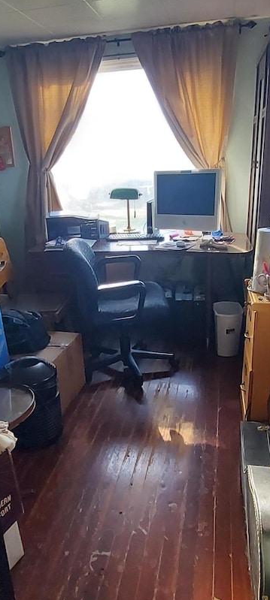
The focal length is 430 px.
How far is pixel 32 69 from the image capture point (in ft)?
12.0

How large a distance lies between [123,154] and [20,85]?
3.35 feet

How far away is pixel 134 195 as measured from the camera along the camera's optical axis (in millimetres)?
3707

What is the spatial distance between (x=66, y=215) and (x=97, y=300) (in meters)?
1.46

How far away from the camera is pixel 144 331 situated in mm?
3807

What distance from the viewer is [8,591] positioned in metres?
1.39

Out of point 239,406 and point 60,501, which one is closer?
point 60,501

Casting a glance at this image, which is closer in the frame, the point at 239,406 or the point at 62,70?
the point at 239,406

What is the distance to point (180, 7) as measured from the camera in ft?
9.73

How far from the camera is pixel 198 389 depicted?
9.39 ft

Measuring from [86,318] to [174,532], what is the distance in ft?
4.41

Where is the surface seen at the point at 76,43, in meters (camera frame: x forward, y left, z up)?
(3.55, 0.47, 2.02)

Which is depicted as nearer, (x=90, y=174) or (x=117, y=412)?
(x=117, y=412)

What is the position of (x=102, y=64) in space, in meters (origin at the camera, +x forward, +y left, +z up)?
(3.67, 0.27, 1.92)

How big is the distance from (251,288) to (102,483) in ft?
4.10

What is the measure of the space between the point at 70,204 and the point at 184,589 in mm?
3347

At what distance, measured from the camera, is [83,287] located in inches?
103

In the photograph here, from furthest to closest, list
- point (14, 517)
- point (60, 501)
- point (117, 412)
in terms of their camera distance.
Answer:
point (117, 412) → point (60, 501) → point (14, 517)

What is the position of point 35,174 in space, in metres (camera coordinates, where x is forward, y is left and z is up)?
(3.92, 0.90, 1.11)

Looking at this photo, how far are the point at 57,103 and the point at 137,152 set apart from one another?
78cm

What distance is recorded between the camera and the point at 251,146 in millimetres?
3533

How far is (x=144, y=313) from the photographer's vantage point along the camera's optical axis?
2853 millimetres

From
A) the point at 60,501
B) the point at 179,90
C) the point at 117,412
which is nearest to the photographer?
the point at 60,501
